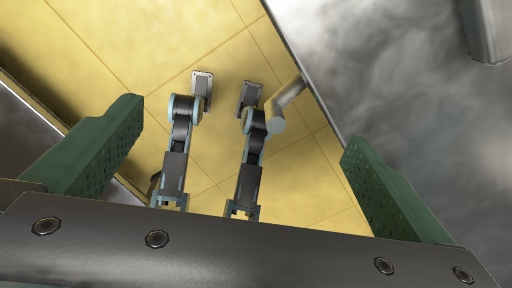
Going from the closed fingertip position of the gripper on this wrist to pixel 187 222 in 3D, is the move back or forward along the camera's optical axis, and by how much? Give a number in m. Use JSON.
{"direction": "back", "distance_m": 0.090}

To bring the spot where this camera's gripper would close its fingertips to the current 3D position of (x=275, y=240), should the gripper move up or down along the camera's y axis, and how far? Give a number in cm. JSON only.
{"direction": "down", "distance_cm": 2.8}

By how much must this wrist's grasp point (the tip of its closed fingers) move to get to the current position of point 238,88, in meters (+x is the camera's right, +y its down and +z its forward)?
(-0.077, -0.248, 1.131)

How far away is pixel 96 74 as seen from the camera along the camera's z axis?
1229 millimetres

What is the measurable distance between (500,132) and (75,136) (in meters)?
0.50

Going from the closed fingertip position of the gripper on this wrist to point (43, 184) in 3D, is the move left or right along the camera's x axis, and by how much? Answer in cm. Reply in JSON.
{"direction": "left", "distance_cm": 5.3}

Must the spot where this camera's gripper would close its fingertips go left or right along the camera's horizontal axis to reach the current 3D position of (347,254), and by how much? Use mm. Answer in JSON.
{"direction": "right", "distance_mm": 25}

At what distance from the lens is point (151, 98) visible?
51.00 inches

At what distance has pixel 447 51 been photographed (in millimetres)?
328

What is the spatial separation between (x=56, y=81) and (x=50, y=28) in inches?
8.92

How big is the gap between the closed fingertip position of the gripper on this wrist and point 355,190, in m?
0.06

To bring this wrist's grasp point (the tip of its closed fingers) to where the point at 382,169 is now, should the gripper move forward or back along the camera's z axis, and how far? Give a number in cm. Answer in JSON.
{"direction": "back", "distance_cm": 2.5}

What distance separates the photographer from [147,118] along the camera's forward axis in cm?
134.8

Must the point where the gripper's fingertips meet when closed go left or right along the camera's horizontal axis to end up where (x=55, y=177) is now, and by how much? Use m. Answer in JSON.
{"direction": "left", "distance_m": 0.054}

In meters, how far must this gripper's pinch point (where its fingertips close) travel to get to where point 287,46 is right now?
0.20

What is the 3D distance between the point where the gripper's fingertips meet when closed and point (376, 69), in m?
0.25

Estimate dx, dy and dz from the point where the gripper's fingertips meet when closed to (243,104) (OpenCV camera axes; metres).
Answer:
(-0.053, -0.173, 1.119)

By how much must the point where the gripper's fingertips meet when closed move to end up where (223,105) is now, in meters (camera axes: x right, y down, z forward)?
(-0.150, -0.176, 1.173)

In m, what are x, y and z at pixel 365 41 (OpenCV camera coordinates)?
(0.125, -0.117, 0.319)

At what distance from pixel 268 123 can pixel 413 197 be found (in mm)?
211
